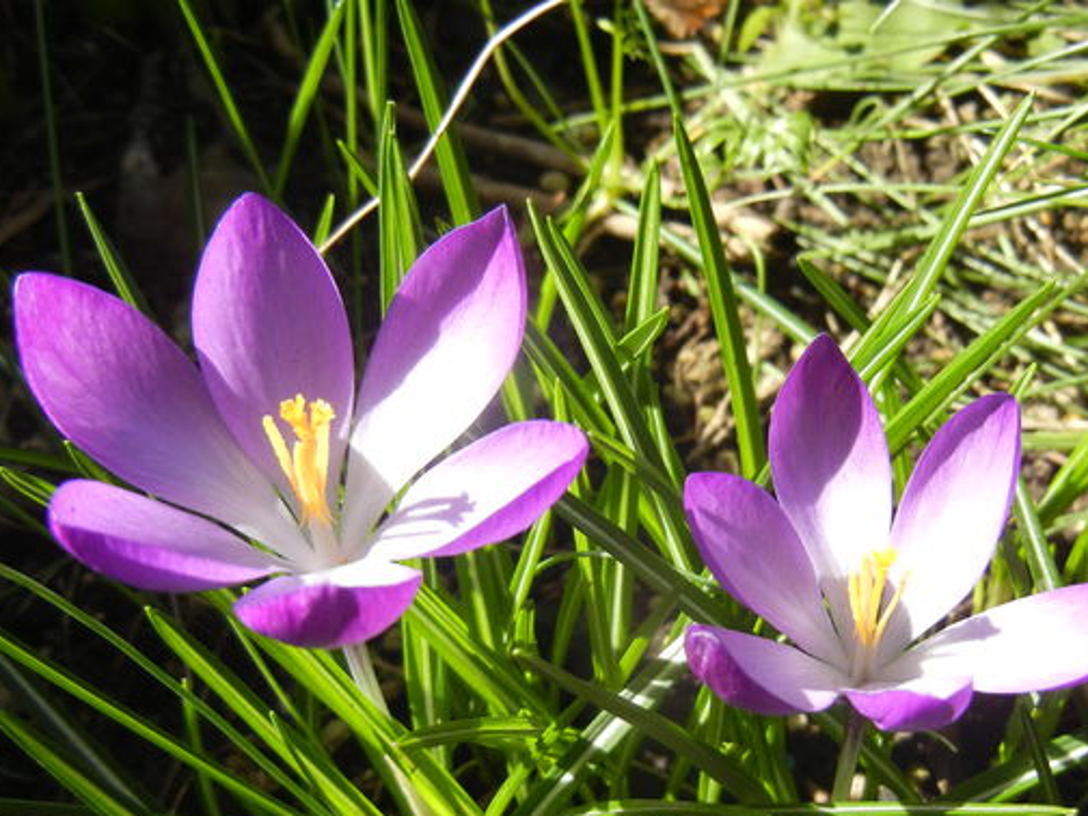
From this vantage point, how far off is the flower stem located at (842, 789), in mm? about 208 mm
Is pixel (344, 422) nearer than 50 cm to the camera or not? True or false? true
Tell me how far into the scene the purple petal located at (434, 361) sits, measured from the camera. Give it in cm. about 20.6 cm
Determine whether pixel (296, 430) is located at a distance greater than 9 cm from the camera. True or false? true
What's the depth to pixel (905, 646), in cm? about 20.8 cm
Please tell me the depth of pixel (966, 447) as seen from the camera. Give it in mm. about 202 mm
